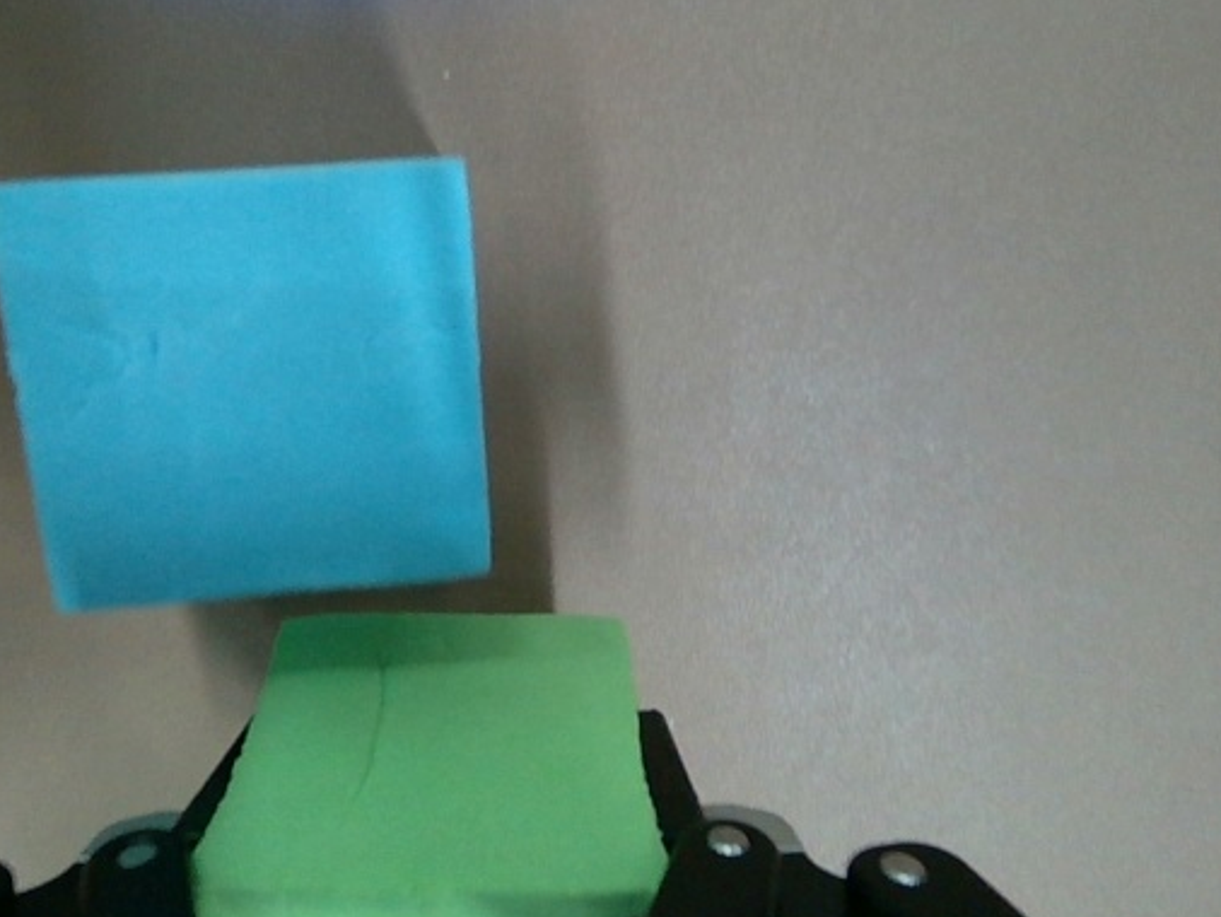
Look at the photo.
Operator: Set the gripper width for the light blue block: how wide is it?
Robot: approximately 6.0 cm
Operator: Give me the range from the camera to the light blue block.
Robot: approximately 12.3 cm
